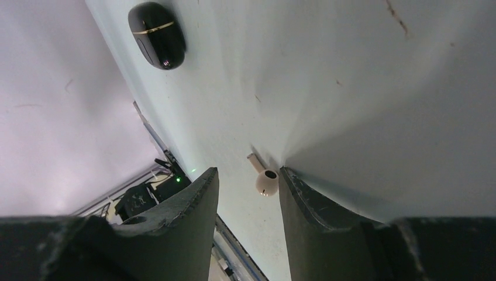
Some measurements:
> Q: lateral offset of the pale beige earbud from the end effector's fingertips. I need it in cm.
right 1.1 cm
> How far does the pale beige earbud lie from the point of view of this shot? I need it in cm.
about 15.7 cm
